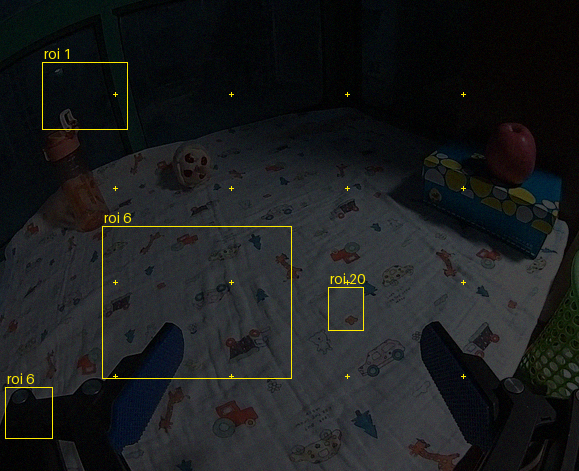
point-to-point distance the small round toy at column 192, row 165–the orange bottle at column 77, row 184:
22.9 cm
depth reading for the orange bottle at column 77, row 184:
43.7 cm
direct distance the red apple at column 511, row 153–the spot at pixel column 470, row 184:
7.9 cm
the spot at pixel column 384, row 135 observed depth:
68.8 cm
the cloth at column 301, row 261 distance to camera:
38.3 cm
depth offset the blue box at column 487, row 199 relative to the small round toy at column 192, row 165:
-18.3 cm
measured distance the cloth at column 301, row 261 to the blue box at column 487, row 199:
27.7 cm
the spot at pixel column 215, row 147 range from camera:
68.1 cm
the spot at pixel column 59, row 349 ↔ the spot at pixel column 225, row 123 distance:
64.1 cm
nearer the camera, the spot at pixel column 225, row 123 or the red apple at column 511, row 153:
the red apple at column 511, row 153
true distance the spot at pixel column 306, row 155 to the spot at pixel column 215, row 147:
22.9 cm
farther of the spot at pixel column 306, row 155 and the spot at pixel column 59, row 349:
the spot at pixel column 306, row 155
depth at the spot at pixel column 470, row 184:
35.8 cm
